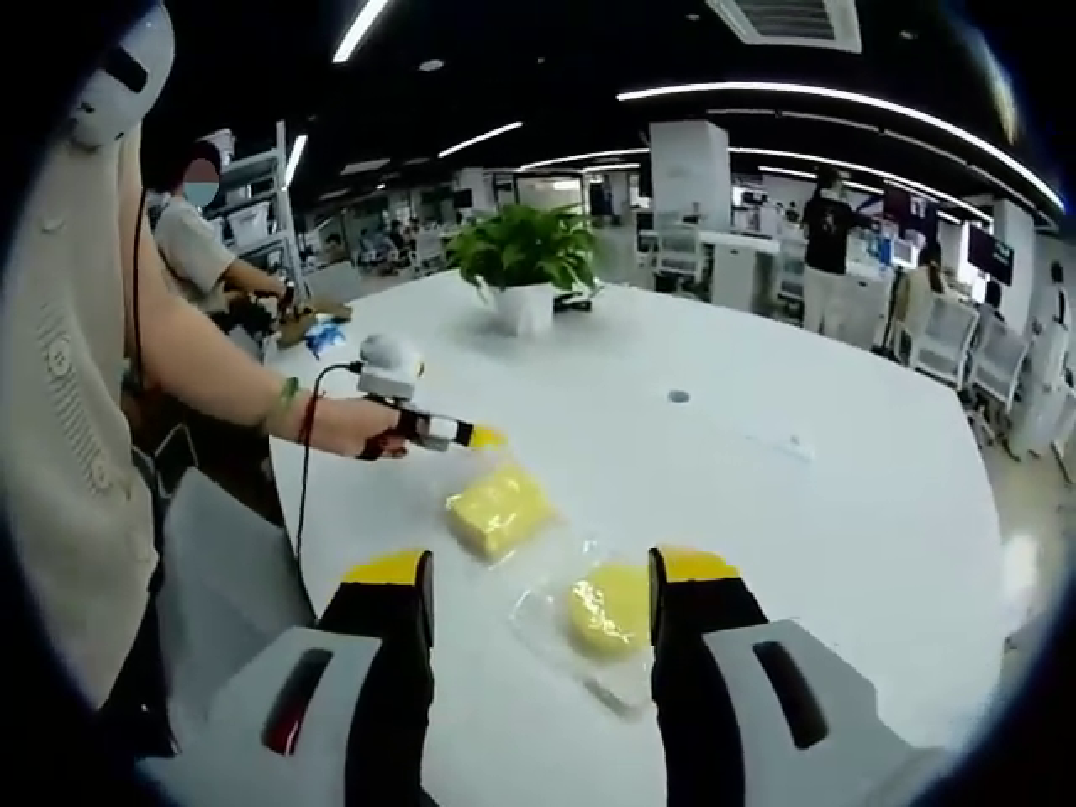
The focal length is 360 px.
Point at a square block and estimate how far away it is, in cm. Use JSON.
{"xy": [496, 508], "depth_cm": 35.5}
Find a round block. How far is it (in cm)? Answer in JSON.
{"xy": [609, 609], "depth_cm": 24.5}
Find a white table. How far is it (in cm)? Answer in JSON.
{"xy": [807, 505], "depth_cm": 33.3}
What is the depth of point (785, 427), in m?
0.47
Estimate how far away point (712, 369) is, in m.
0.65
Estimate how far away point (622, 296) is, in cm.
114.0
